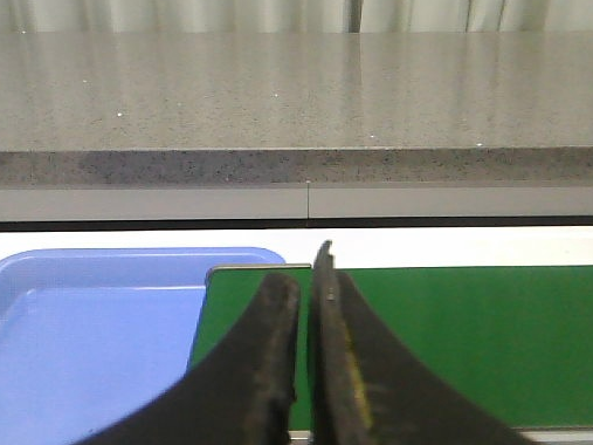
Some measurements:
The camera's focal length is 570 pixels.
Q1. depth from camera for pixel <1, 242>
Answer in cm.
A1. About 61.6 cm.

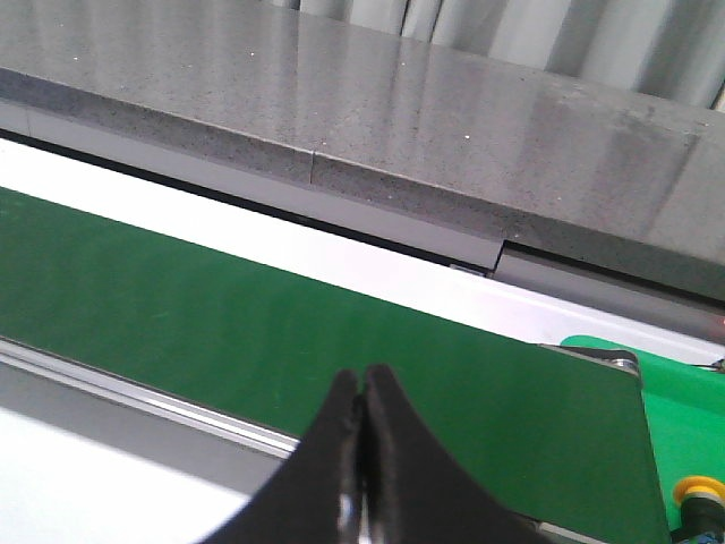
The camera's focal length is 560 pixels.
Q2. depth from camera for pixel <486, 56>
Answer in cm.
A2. About 107.8 cm.

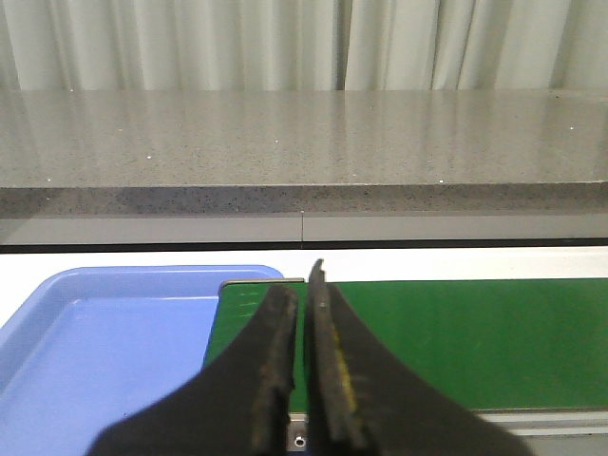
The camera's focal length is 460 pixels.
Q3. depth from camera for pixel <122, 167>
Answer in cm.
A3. About 64.6 cm.

